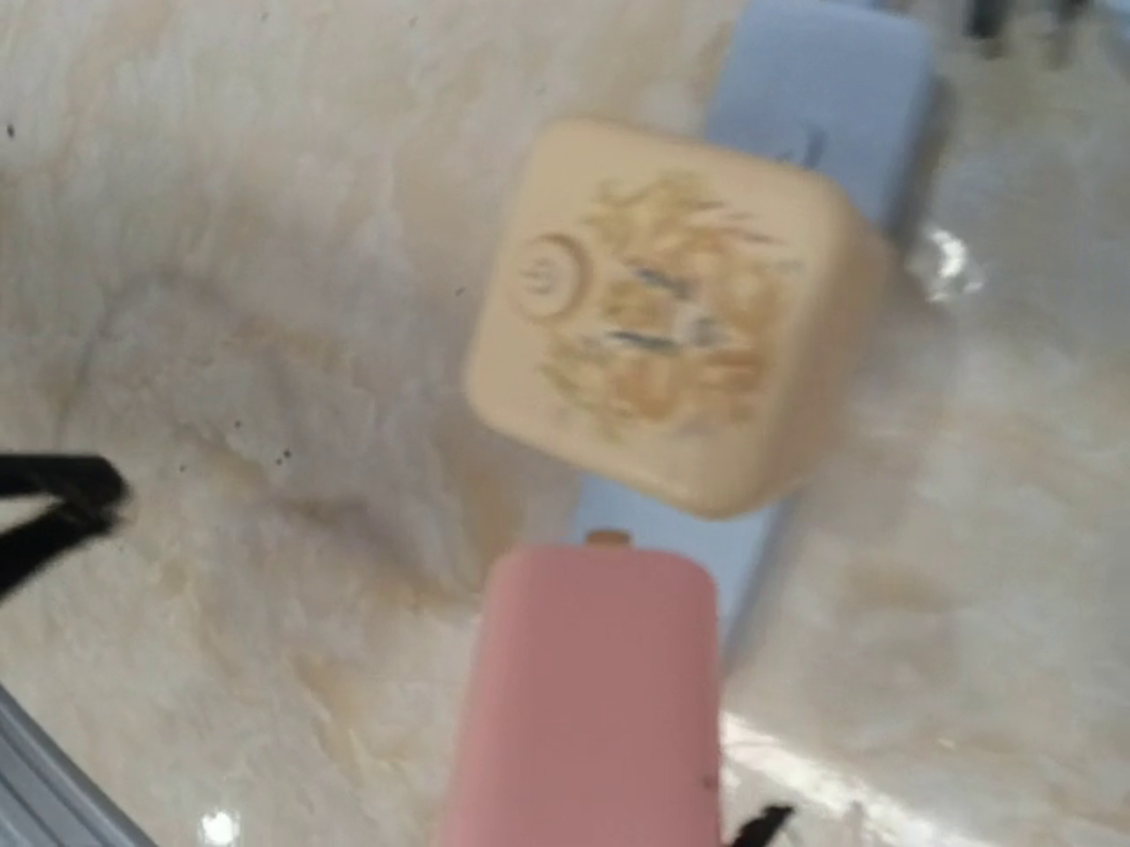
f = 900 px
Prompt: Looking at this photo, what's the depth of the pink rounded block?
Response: roughly 82 millimetres

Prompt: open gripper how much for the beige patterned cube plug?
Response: roughly 63 millimetres

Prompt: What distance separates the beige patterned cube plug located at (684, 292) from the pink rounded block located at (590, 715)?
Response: roughly 73 millimetres

